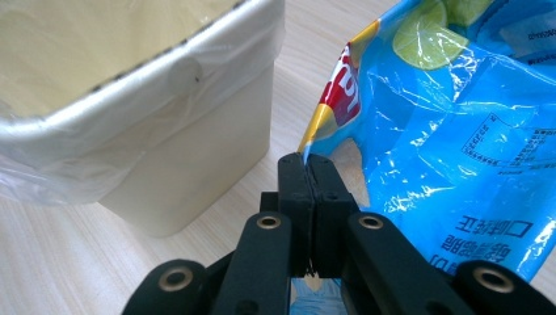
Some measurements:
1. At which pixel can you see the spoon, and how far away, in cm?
Not visible
2. What's the z-distance of the bin at column 163, row 124 from the camera? (in cm) Roughly is fine.
Roughly 14 cm
3. Estimate how far the surface at column 279, row 84 lies from the surface at column 213, row 58 in the physical scene. (in cm) Roughly is fine.
Roughly 19 cm
4. Quick one: the surface at column 178, row 209 nearer the lens than the surface at column 142, row 78? (Y/N)
N
